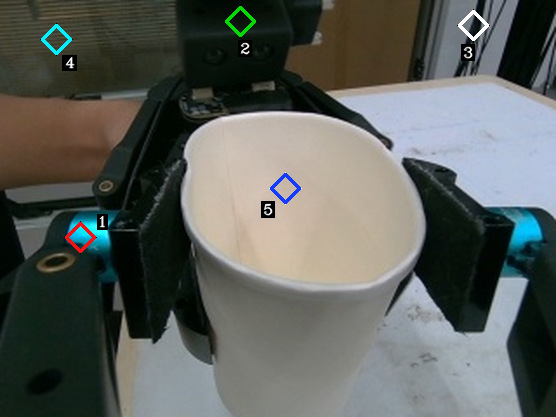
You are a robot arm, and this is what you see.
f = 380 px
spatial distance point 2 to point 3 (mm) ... 1273
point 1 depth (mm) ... 79
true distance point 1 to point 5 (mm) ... 63
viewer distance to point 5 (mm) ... 122
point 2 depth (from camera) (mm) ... 134
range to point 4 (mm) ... 1494
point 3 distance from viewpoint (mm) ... 1148
